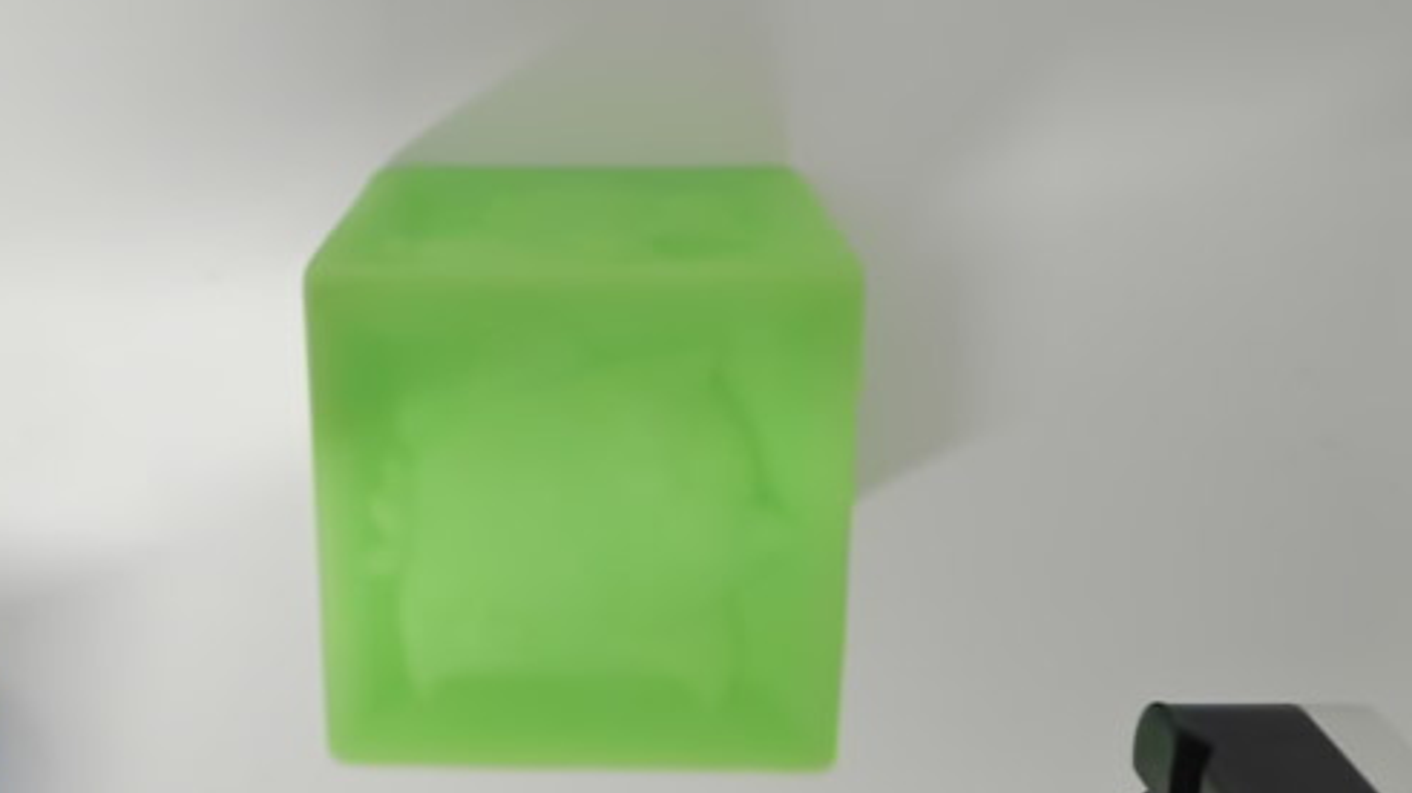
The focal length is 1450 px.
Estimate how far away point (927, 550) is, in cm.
20.0
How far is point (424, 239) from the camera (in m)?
0.148
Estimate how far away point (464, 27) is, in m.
0.181
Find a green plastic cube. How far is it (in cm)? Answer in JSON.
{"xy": [590, 372], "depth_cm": 13.7}
